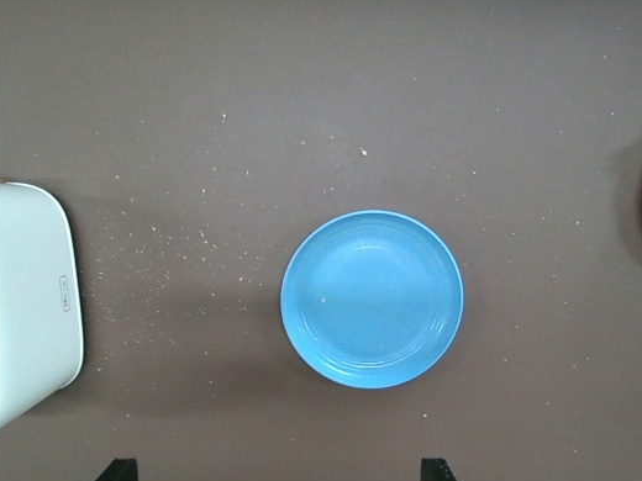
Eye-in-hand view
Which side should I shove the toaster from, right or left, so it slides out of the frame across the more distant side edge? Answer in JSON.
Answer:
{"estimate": "left"}
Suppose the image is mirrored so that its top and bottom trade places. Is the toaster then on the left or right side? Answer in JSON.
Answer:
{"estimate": "left"}
